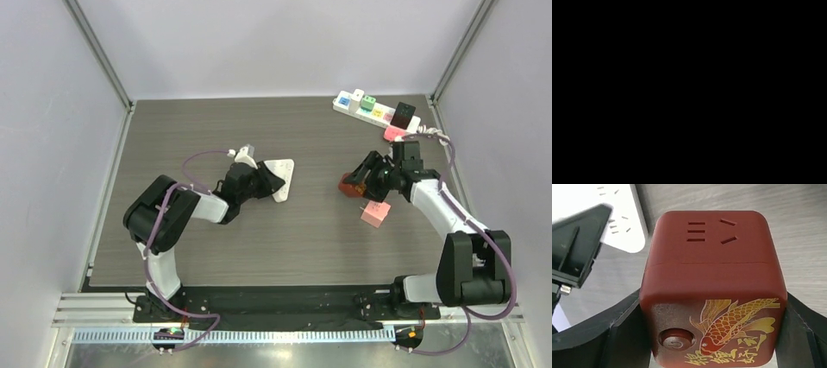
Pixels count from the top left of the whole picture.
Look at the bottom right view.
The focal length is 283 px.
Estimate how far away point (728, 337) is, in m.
0.11
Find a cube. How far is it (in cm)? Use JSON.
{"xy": [713, 292], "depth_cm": 10.0}
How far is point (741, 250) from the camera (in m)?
0.12
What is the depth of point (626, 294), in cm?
45.5
